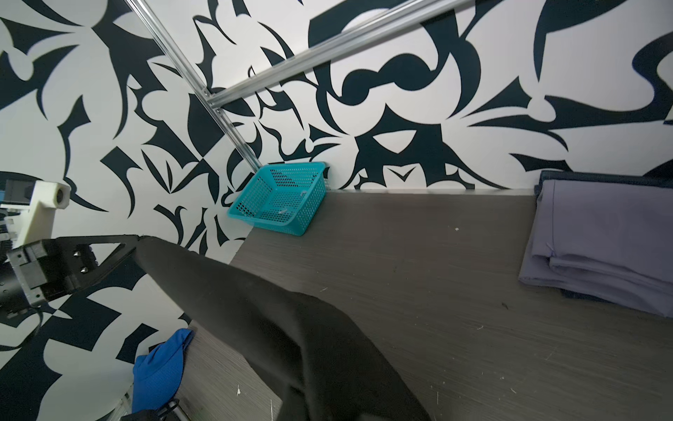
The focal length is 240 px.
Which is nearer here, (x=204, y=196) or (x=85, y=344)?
(x=85, y=344)

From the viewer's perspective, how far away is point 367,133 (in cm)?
66.7

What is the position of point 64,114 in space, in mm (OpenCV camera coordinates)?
(-629, -226, 575)

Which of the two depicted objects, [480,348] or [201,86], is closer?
[480,348]

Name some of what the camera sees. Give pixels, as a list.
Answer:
- denim skirt [600,178]

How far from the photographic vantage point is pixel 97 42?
61.5 centimetres

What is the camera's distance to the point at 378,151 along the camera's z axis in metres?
0.692

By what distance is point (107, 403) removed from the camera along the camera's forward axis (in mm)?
669

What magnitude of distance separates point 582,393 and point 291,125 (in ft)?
2.673

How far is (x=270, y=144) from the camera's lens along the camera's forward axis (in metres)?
0.888

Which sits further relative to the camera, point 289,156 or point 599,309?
point 289,156

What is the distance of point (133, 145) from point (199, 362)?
2.005ft

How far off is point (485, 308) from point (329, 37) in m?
0.610

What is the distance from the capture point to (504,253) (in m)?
0.482

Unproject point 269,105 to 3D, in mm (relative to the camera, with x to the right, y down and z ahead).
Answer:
(-168, -318, 750)

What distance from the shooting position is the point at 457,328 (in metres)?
0.438

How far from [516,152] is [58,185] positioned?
2.671ft

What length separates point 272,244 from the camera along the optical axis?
832 millimetres
